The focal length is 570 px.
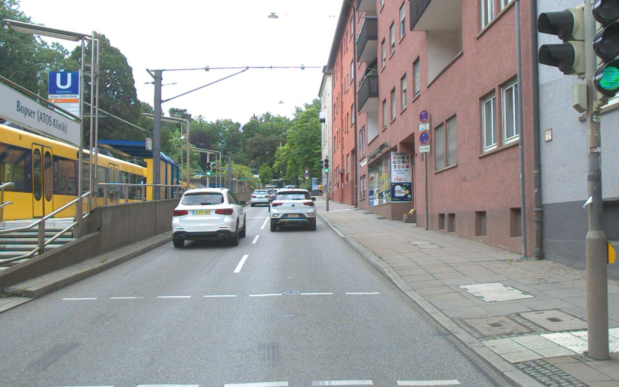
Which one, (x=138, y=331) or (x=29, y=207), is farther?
(x=29, y=207)

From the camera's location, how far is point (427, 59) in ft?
61.9

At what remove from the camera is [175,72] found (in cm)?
1988

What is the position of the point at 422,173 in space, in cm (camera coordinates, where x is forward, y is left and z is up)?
(1955, -389, 66)

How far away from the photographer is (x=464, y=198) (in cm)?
1494

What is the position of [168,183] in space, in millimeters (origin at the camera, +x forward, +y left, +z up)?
(21762, 5389, 379)

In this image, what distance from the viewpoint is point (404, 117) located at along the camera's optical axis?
22375mm

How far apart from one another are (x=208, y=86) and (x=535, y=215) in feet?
41.9

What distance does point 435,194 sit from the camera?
17.9 m

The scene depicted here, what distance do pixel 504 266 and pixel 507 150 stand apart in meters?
3.02

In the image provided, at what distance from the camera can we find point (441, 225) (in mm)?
17286

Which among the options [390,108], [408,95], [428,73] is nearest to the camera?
[428,73]

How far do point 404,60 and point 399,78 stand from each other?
0.97 m

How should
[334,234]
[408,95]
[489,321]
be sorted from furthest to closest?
[408,95], [334,234], [489,321]

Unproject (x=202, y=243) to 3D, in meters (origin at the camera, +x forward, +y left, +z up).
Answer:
(15.51, 2.89, -1.29)

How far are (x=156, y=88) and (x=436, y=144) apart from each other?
32.2ft

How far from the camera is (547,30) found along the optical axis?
504 centimetres

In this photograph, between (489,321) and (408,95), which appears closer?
(489,321)

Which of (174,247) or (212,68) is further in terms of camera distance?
(212,68)

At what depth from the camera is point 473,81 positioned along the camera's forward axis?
1416cm

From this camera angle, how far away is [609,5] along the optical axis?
4.52m

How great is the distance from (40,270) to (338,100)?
42.6 m

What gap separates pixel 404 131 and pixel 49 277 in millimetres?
15598
